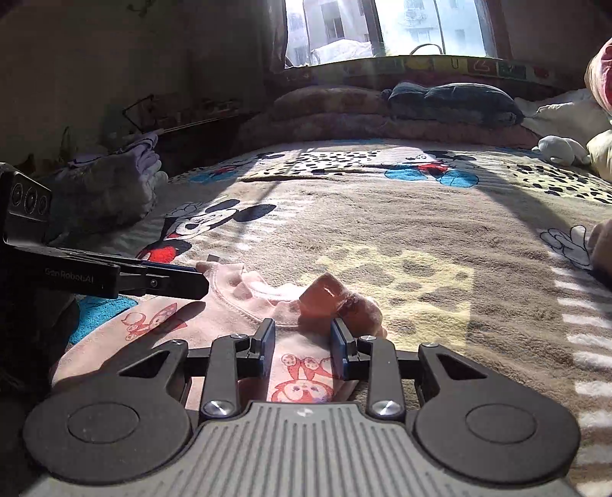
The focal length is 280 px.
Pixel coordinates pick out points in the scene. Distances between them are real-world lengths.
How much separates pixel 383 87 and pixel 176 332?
5.039 feet

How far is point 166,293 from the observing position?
169 mm

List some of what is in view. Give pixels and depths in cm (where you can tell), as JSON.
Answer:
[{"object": "soft toy", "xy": [562, 149]}, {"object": "dark blue cloth", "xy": [451, 99], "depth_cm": 84.5}]

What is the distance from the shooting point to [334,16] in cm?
125.3

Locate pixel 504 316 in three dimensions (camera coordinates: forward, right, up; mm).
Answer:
(159, 141, -41)

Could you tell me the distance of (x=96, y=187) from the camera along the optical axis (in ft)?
1.418

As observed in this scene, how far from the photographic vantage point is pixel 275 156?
95.9 centimetres

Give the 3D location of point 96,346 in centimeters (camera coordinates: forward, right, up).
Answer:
(15.0, -14.1, -6.1)

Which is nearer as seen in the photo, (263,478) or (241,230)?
(263,478)

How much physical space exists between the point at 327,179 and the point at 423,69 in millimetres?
1147

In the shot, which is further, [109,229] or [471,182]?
[109,229]

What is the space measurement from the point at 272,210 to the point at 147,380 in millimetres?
365

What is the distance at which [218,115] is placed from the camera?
154.7 centimetres

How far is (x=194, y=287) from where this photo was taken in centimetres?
18.2

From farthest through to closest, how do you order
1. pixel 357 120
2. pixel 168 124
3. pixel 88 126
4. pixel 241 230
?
pixel 168 124 > pixel 88 126 > pixel 357 120 > pixel 241 230

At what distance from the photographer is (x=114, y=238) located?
0.460 metres

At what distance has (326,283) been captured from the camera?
146 mm

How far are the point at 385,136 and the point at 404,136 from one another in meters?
0.079
